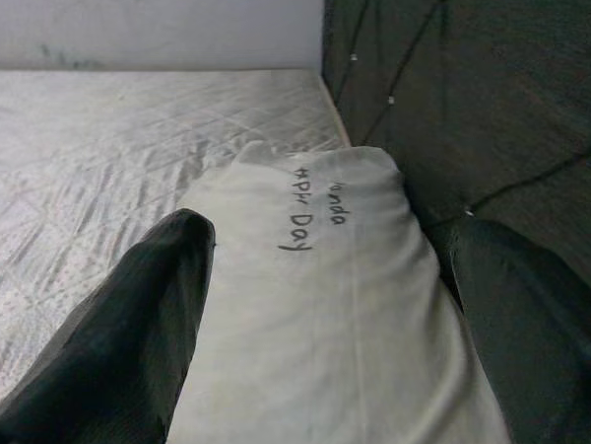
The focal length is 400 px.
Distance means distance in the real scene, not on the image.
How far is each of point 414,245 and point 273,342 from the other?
7.79 inches

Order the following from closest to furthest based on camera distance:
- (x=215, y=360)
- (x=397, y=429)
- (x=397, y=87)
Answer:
(x=397, y=429) < (x=215, y=360) < (x=397, y=87)

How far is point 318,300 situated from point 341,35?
823 millimetres

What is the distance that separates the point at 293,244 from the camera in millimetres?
395

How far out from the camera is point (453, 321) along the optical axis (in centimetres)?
35.7

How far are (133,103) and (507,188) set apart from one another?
1014mm

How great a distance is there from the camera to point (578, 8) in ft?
0.878

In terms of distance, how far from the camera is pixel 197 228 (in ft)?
0.298

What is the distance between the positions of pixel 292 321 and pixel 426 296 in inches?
5.09

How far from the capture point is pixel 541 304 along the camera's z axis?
6.8cm

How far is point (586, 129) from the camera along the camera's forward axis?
0.861 ft

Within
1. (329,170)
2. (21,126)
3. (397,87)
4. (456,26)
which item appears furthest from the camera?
(21,126)

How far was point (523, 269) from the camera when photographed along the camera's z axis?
0.075 meters

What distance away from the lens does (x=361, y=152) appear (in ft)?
1.901

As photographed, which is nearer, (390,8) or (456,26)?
(456,26)

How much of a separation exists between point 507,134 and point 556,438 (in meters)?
0.331

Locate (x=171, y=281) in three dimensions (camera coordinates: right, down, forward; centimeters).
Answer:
(-2.2, 1.1, 7.3)

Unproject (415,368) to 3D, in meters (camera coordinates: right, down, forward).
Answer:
(0.090, 0.110, 0.302)

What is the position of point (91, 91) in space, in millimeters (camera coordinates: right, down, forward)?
(-583, -372, 1145)

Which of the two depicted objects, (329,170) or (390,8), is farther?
(390,8)

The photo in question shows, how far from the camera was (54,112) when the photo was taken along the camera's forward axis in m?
1.029

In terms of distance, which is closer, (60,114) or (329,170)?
(329,170)

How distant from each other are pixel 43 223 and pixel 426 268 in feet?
2.069
